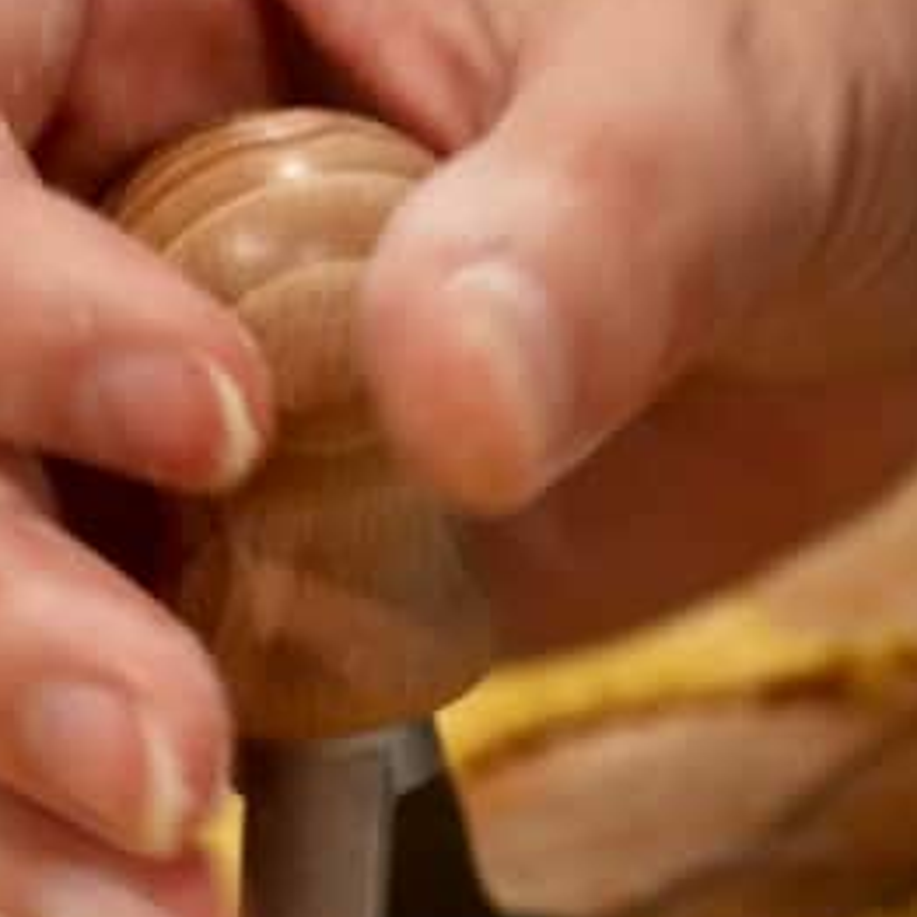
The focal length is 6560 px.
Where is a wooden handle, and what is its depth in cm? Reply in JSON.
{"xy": [330, 481], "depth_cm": 52.3}
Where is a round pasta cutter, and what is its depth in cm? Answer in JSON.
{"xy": [351, 848], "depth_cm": 54.1}
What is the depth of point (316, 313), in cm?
51.4
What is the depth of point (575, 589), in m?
0.655
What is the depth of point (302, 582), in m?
0.526
